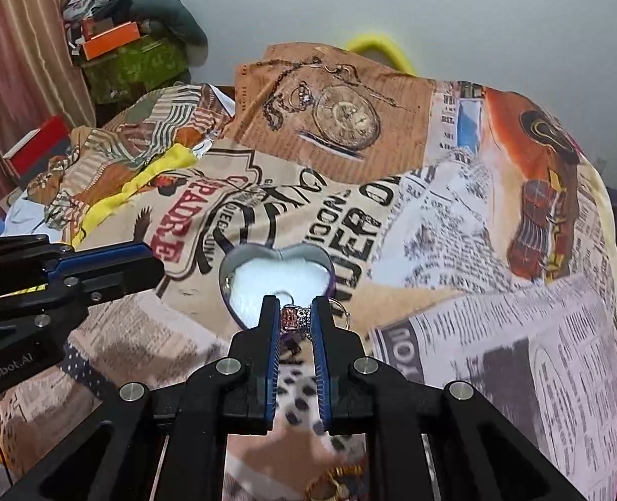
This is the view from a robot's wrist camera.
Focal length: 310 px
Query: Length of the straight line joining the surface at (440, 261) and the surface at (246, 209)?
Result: ~8.4 in.
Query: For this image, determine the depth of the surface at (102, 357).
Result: ~9.0 in.
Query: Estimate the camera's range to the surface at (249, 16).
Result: ~44.8 in.
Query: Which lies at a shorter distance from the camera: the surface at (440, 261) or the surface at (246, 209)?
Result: The surface at (440, 261).
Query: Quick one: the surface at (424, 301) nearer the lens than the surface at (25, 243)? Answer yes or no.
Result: No.
